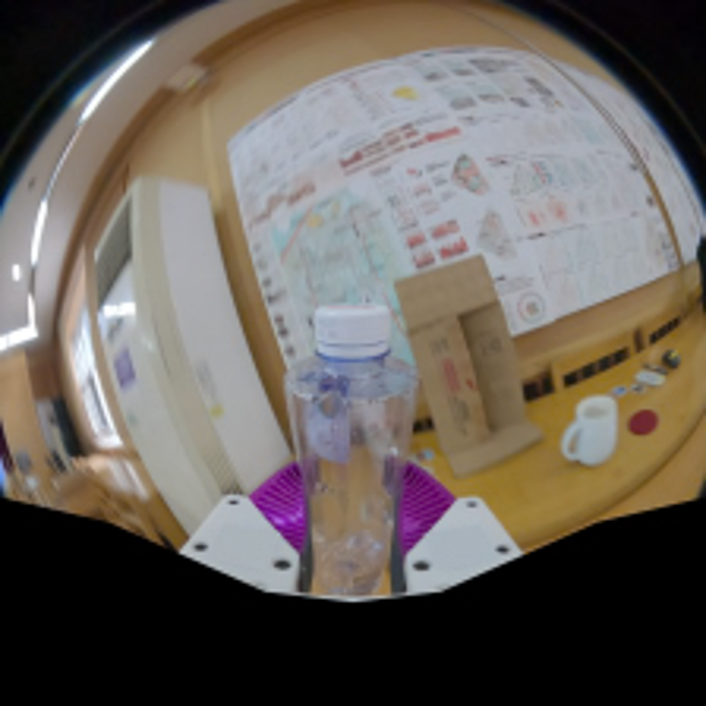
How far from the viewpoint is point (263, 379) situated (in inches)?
37.93

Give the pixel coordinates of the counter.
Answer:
[631, 474]

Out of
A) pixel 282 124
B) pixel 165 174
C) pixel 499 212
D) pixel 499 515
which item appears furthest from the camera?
pixel 165 174

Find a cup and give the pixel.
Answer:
(590, 430)

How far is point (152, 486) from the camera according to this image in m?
0.867

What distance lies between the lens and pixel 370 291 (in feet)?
2.584

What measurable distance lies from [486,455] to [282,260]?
82.1 cm

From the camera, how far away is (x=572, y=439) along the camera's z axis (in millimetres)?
348

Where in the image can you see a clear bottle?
(351,442)

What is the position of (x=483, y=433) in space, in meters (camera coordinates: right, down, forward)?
(0.289, 0.180, 0.544)

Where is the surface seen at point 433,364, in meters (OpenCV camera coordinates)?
(0.165, 0.025, 0.554)

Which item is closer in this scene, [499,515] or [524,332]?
[499,515]

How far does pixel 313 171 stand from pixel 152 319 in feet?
2.234

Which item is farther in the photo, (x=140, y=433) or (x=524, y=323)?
(x=140, y=433)

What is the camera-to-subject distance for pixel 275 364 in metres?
0.934

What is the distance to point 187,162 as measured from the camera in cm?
96.2

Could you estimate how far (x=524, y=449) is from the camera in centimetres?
46.0

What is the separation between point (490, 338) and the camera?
0.555m

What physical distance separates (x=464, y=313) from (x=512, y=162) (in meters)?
0.537

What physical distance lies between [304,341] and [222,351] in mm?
266
